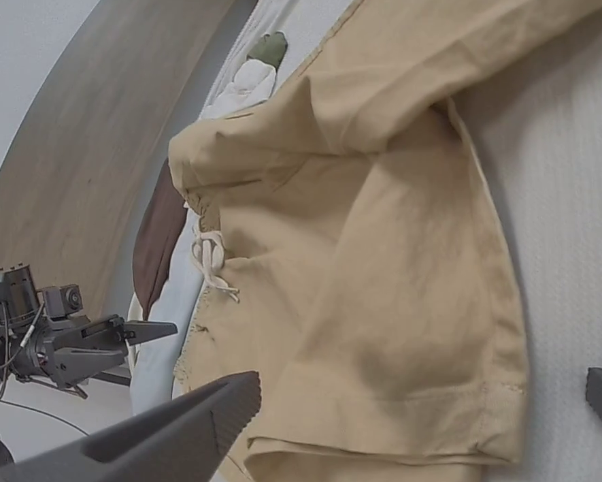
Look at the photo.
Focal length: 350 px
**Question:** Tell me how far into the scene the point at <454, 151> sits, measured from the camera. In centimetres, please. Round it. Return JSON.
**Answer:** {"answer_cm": 12}

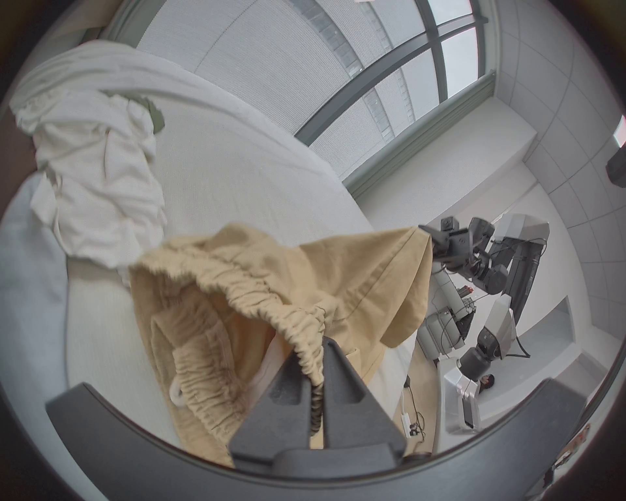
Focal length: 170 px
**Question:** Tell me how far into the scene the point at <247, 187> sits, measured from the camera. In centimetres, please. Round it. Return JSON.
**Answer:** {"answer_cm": 30}

